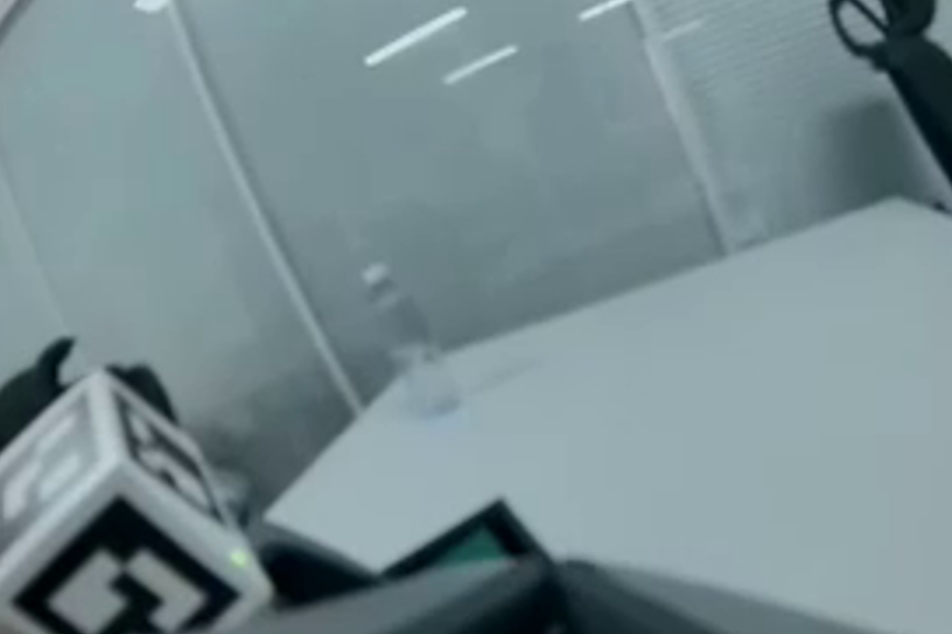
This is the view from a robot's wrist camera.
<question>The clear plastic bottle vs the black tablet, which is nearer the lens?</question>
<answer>The black tablet.</answer>
